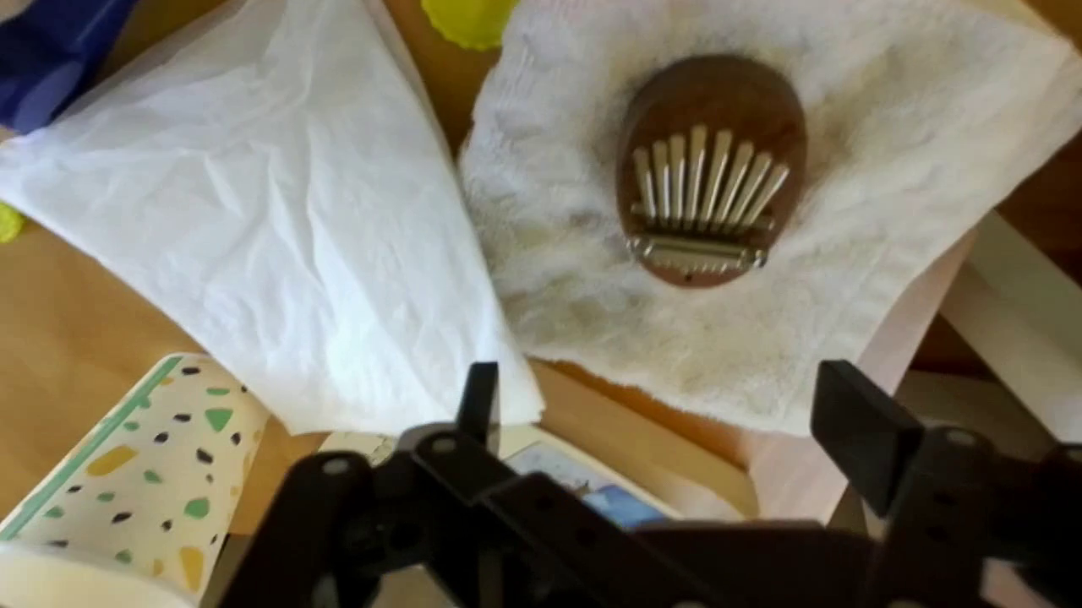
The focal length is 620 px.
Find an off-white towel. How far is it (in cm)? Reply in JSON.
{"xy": [659, 339], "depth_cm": 22.1}
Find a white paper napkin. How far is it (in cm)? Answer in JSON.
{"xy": [314, 219], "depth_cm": 22.8}
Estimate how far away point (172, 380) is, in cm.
29.5
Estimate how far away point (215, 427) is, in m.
0.289
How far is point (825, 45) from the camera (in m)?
0.156
